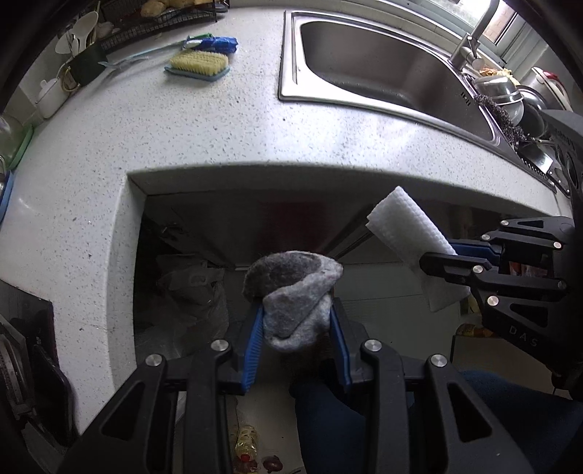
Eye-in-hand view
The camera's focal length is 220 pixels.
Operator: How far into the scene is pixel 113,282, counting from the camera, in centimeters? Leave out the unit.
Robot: 15.2
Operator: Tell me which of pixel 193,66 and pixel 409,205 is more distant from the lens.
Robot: pixel 193,66
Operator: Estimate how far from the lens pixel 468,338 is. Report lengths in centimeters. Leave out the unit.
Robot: 84.5
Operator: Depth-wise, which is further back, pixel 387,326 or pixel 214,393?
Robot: pixel 387,326
